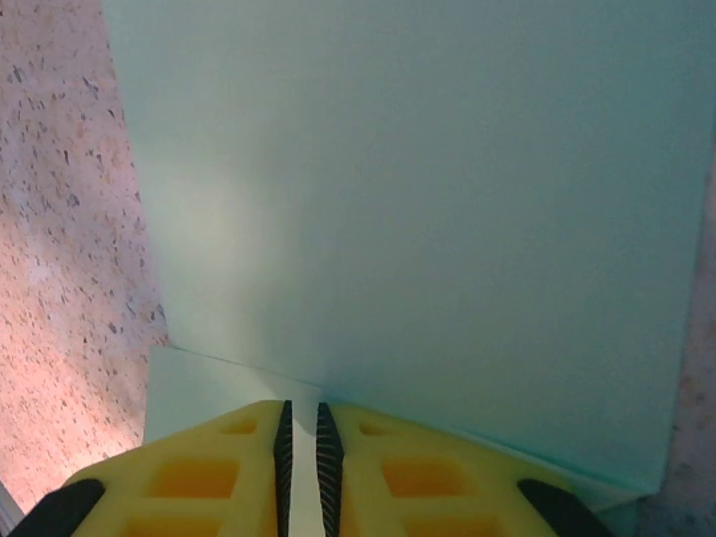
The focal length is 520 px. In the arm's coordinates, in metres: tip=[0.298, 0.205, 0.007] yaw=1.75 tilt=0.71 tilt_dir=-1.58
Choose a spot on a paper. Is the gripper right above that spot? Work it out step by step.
Paper: pixel (421, 128)
Where the gripper would land: (318, 418)
Gap right in the image ≈ 0.018 m
Gap up in the image ≈ 0.054 m
Image right, in the arm's axes = (cos(yaw), sin(yaw)) = (cos(1.75), sin(1.75)) = (-0.178, 0.984)
Image up, in the arm's axes = (-sin(yaw), cos(yaw)) = (-0.984, -0.178)
Move = gap right × image right + gap up × image up = 0.018 × (-0.178, 0.984) + 0.054 × (-0.984, -0.178) = (-0.056, 0.008) m
New position = tip + move = (0.298, 0.205) + (-0.056, 0.008) = (0.242, 0.213) m
Distance to move = √((-0.056)² + 0.008²) = 0.057 m
Lined up (within 0.02 m)? 0.057 ≥ 0.02, so no
